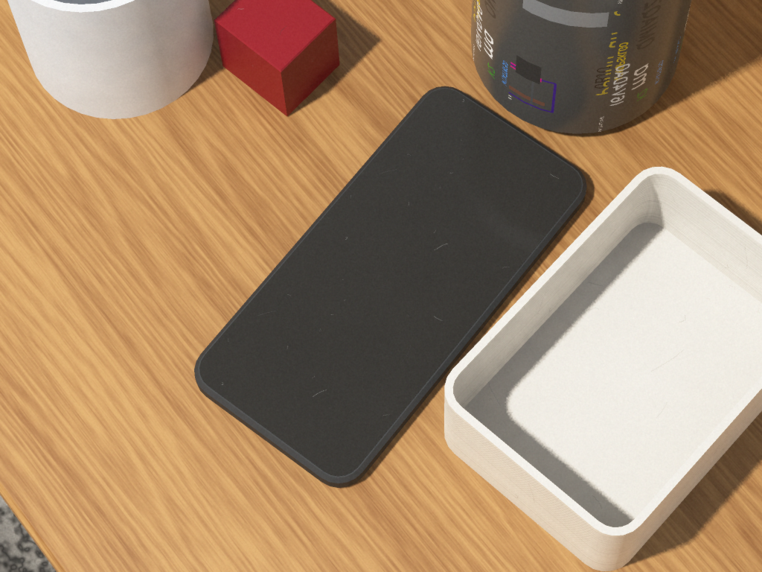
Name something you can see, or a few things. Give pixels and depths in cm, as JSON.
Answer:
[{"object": "phone", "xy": [390, 285], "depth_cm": 71.6}]

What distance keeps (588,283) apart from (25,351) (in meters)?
0.201

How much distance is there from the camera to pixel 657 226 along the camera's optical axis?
72.8 centimetres

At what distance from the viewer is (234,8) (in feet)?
2.402

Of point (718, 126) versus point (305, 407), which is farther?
point (718, 126)

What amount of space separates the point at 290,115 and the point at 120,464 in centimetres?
14.7

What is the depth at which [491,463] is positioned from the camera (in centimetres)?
67.4

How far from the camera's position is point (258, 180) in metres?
0.743

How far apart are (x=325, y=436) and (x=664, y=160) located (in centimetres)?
16.4

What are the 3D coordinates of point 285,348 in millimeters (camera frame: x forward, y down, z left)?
(707, 22, 33)

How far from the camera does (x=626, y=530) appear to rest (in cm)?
64.3

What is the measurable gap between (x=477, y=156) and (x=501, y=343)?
3.31 inches

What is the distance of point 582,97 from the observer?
0.716 m

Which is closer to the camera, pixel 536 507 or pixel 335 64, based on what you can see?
pixel 536 507

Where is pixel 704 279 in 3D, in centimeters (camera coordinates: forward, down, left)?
(71.9, -0.2, -11.5)

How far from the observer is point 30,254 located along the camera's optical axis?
733 millimetres

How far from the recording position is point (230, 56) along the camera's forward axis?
747 millimetres
